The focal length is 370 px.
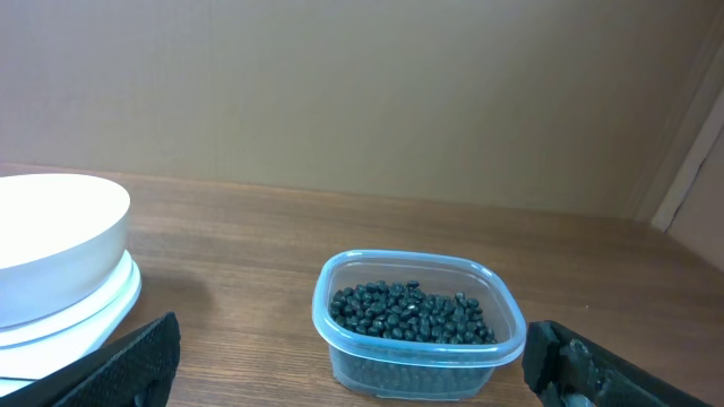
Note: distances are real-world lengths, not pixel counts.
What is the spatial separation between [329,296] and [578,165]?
0.520 meters

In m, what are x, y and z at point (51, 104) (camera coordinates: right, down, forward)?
(-0.491, -0.157, 0.581)

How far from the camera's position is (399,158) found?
61.3 cm

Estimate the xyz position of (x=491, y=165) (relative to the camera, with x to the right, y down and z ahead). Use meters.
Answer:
(0.224, -0.063, 0.616)

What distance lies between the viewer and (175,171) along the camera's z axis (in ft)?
2.053

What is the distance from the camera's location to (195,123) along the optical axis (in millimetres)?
591

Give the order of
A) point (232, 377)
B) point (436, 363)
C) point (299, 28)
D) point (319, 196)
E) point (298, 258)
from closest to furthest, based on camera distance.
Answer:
point (436, 363) < point (232, 377) < point (298, 258) < point (299, 28) < point (319, 196)

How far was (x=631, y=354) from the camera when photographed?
0.357 m

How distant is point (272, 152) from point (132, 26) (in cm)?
26.7

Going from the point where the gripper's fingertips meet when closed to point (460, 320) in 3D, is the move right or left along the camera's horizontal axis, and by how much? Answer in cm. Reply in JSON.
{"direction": "right", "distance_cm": 8.5}

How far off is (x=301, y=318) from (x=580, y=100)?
53.0 cm

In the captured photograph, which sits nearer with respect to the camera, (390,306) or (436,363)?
(436,363)

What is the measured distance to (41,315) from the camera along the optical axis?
0.874 ft

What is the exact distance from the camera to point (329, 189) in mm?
637

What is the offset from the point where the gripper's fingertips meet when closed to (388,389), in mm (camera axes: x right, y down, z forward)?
(23, 106, 181)

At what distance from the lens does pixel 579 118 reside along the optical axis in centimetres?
58.0

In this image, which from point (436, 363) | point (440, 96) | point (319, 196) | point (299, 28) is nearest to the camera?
point (436, 363)

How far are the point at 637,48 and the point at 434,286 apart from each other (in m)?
0.496

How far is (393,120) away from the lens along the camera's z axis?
586 millimetres

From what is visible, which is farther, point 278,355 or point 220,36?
point 220,36

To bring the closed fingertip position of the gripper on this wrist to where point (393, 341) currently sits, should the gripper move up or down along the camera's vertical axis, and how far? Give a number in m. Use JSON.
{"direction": "down", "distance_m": 0.057}

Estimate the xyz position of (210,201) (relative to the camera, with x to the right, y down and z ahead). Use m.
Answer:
(-0.224, -0.002, 0.556)

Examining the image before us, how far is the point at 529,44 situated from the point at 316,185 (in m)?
0.397

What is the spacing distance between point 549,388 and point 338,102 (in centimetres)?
53.4

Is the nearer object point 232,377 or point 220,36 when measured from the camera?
point 232,377

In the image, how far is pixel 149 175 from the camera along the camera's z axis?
24.37 inches

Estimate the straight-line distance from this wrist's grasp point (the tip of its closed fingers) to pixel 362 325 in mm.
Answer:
198
